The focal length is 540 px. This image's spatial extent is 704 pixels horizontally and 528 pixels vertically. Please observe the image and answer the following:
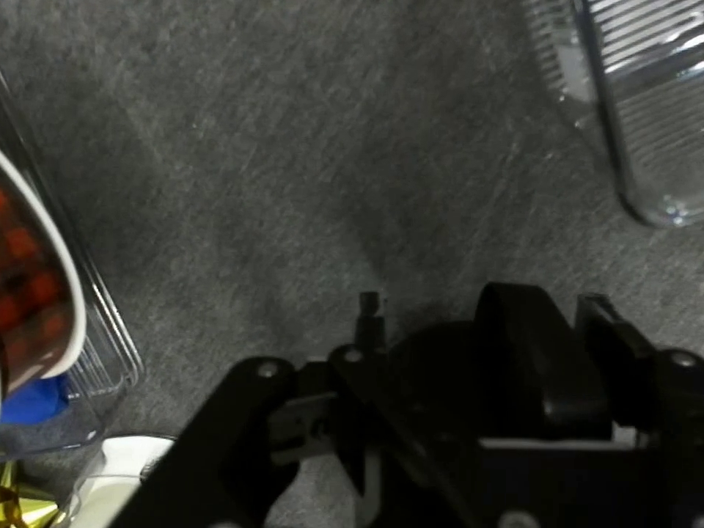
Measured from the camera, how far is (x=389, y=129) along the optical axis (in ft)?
0.55

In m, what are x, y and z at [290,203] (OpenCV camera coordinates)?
(-0.020, -0.020, 0.178)

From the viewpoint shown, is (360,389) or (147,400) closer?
(360,389)

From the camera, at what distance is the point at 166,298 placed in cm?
19.5

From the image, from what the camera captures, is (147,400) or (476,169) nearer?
(476,169)

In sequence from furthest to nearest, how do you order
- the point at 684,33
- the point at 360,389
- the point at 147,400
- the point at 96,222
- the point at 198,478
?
the point at 147,400
the point at 96,222
the point at 684,33
the point at 360,389
the point at 198,478

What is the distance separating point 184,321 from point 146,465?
0.07m

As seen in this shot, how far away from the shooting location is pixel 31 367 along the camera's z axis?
148 millimetres

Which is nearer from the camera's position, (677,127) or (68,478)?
(677,127)

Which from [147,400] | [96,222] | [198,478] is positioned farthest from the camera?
[147,400]

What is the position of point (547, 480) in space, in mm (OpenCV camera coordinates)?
(31, 34, 83)

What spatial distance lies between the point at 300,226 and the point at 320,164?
2.2 cm

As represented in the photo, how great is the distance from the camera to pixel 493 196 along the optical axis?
0.574 ft

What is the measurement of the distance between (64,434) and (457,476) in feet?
0.65

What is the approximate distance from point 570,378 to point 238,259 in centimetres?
11.7

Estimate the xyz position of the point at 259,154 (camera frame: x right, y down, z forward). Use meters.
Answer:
(-0.029, -0.034, 0.172)

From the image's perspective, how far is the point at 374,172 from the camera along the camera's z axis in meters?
0.17

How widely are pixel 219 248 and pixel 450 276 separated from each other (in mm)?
80

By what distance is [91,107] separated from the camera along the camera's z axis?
0.17 m

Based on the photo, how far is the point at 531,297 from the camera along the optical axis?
142mm

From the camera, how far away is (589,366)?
0.372 ft

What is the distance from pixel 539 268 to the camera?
0.19m
